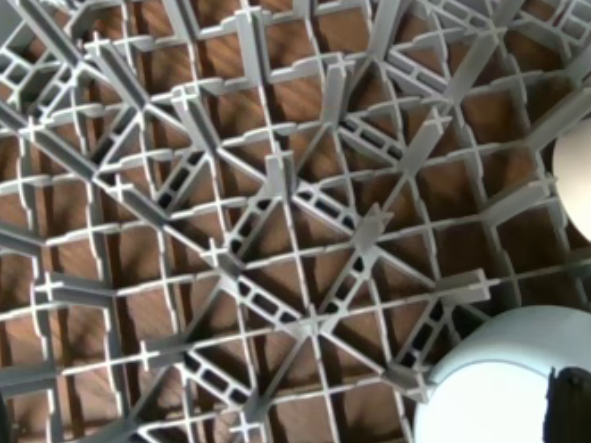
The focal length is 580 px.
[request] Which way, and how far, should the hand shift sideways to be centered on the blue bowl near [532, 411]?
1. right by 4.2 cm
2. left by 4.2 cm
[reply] 1
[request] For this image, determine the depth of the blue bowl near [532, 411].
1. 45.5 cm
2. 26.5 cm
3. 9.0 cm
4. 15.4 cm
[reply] 3
